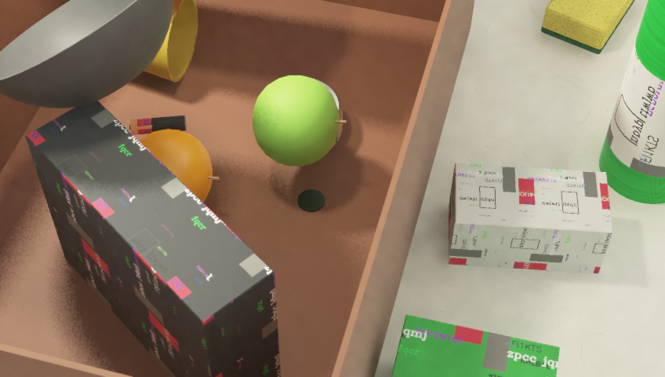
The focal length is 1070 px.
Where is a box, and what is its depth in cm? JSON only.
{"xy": [528, 218], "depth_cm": 92.0}
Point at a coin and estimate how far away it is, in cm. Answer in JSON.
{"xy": [310, 200], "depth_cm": 100.4}
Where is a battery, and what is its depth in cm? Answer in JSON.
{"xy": [158, 124], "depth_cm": 97.8}
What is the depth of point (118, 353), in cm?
90.4
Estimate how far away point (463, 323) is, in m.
0.928
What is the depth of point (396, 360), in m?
0.820
